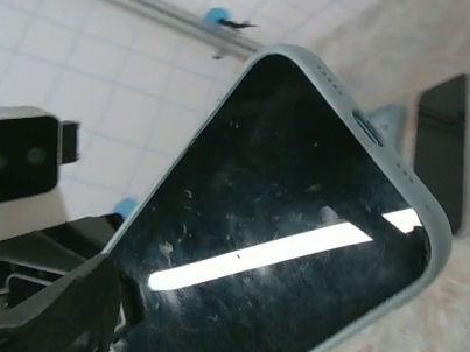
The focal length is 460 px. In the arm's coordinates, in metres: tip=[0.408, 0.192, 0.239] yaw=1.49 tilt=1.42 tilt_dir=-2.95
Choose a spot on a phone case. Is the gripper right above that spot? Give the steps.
Phone case: pixel (399, 173)
Spot straight below the gripper: (403, 303)
Error right in the image ≈ 0.017 m
Error up in the image ≈ 0.021 m
Image right, in the arm's axes = (cos(yaw), sin(yaw)) = (cos(1.49), sin(1.49)) = (0.081, 0.997)
Image up, in the arm's axes = (-sin(yaw), cos(yaw)) = (-0.997, 0.081)
Move = error right × image right + error up × image up = 0.017 × (0.081, 0.997) + 0.021 × (-0.997, 0.081) = (-0.020, 0.019) m
Target = tip + move = (0.408, 0.192) + (-0.020, 0.019) = (0.388, 0.211) m
Distance to move = √((-0.020)² + 0.019²) = 0.028 m
Lined up (within 0.02 m)? 0.028 ≥ 0.02, so no
